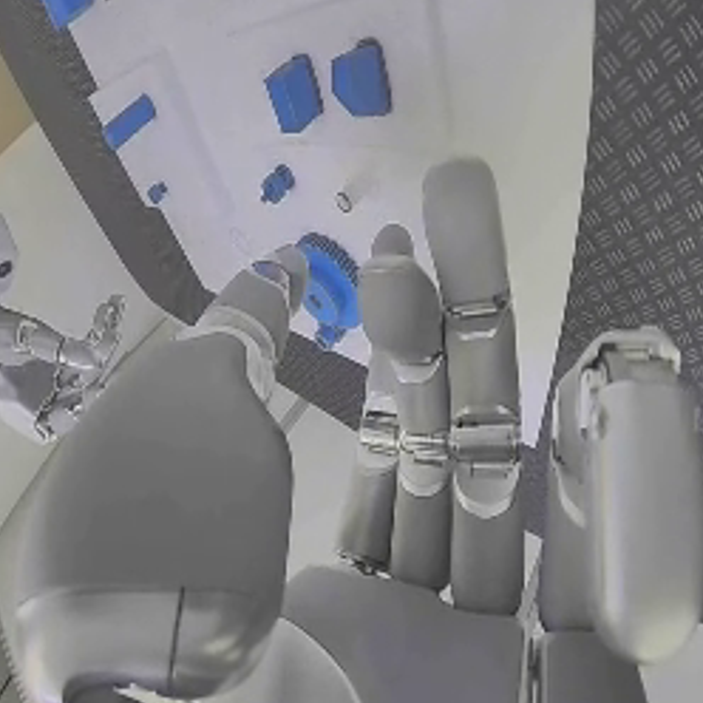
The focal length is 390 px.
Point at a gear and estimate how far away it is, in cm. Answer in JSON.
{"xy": [327, 290], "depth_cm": 22.5}
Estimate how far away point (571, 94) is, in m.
0.10
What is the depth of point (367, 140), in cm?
15.5
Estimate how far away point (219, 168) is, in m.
0.24
